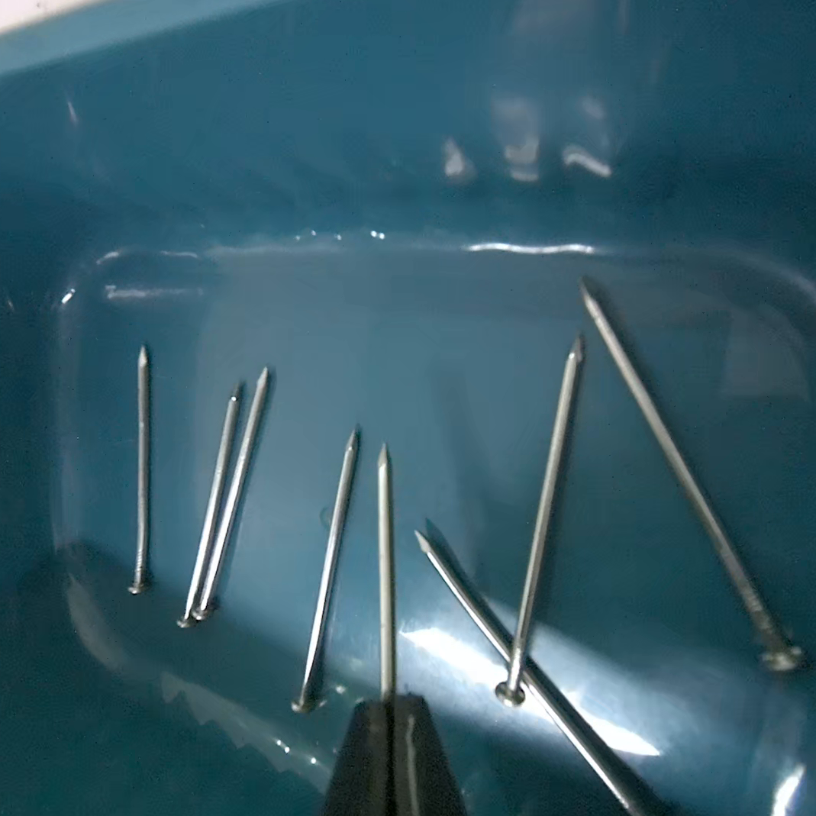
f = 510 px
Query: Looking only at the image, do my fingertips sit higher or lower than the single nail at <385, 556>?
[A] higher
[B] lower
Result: [B] lower
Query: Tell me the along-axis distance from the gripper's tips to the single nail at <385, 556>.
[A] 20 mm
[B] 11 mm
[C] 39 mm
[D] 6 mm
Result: [C] 39 mm
